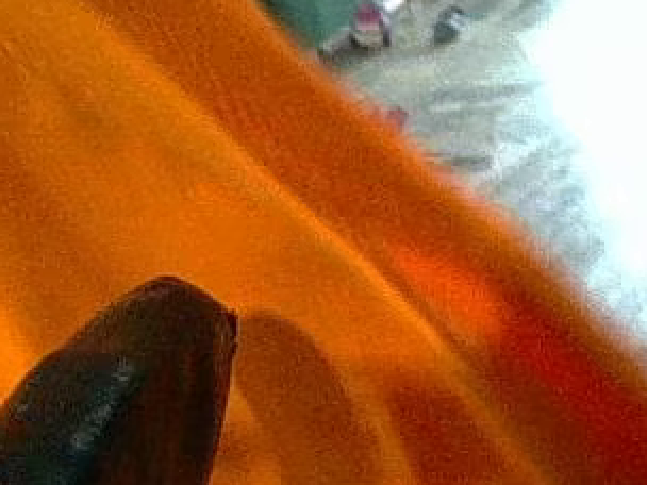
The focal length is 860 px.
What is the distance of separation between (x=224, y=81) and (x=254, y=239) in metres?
0.021

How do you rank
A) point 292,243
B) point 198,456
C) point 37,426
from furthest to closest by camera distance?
point 292,243 > point 198,456 > point 37,426

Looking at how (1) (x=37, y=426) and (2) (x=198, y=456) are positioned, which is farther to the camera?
(2) (x=198, y=456)

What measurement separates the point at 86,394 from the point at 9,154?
0.156 ft

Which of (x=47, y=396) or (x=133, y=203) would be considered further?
(x=133, y=203)

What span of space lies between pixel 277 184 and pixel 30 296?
3.3 cm

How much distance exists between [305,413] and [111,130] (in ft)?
0.139

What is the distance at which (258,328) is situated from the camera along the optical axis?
0.111 metres

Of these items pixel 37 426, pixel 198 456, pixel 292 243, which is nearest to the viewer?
pixel 37 426

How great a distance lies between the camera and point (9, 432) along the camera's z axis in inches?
2.76

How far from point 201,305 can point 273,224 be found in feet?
0.070

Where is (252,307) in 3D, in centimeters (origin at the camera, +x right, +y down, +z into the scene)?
(-0.9, 0.8, 11.0)

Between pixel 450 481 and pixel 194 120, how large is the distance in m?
0.058

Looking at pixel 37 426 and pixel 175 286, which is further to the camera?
pixel 175 286

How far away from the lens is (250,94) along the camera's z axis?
11.5 centimetres

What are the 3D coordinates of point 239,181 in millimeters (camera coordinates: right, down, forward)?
(-10, -7, 112)

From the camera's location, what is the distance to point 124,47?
109 millimetres

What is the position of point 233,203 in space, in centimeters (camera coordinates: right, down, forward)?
(-1.1, -0.5, 11.1)

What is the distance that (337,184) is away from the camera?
0.115m

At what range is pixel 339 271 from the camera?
113 millimetres

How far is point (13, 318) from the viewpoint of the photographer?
0.367ft

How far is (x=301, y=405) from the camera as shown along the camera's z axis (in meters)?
0.112

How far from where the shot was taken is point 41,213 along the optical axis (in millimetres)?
111
